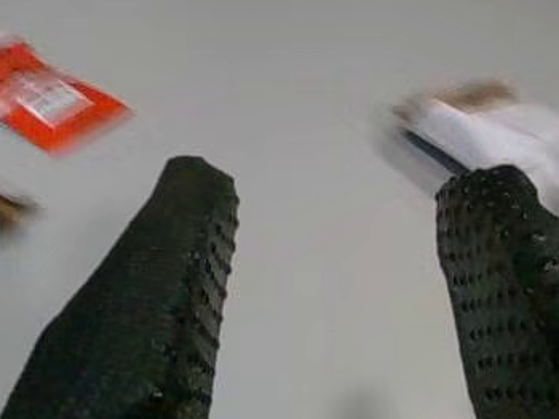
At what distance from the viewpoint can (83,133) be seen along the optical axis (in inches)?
11.95

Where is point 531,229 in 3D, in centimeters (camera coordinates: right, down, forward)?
(3.0, 0.2, 7.7)

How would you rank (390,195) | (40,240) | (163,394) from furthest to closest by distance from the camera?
(390,195) → (40,240) → (163,394)

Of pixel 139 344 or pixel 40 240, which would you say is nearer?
pixel 139 344

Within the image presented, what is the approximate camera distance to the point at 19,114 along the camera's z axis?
30.3 cm

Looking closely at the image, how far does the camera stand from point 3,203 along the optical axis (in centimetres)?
25.5

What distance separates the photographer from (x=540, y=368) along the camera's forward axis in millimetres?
69

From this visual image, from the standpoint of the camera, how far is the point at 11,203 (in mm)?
258

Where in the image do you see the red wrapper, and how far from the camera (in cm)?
[19,90], 31.5 cm

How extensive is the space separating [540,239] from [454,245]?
2.3cm

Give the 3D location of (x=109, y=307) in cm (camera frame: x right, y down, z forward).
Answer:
(-1.7, 1.0, 6.6)

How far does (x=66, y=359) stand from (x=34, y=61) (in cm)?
31.4

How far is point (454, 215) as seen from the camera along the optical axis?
0.098m

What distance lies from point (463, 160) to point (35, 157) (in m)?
0.199

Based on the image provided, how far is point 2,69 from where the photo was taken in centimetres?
32.6

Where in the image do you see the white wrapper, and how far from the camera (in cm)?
(507, 131), 30.3 cm

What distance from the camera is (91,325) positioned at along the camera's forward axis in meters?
0.065
